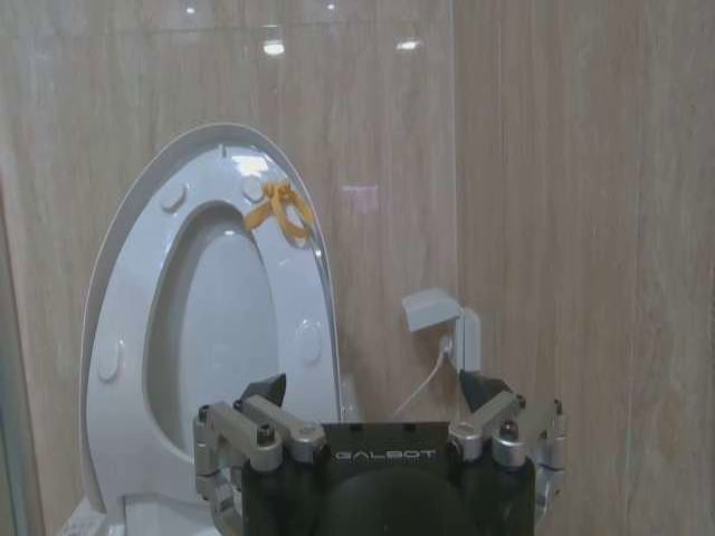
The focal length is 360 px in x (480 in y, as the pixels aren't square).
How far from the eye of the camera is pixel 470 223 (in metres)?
0.780

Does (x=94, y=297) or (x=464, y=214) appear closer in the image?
(x=94, y=297)

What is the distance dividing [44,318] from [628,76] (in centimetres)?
113.5

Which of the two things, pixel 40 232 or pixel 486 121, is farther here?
pixel 40 232

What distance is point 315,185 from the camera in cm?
84.4

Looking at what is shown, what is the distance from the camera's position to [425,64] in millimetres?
849

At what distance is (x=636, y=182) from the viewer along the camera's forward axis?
1.144 ft

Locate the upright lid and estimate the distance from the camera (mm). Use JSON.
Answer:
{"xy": [213, 324], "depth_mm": 574}

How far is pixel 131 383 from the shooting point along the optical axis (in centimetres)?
50.7

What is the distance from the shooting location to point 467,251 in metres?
0.800

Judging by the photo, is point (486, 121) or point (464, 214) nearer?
point (486, 121)

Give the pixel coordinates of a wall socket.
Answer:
[440, 324]

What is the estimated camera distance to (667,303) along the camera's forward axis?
31.8cm

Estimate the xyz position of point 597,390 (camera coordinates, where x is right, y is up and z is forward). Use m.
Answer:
(0.260, -0.095, 0.407)

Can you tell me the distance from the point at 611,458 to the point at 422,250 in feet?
1.744

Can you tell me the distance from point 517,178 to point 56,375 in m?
1.045

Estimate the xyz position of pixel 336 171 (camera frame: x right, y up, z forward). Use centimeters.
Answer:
(-6.5, 18.4, 84.5)

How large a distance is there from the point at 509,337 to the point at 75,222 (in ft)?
3.122

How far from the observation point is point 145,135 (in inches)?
32.40
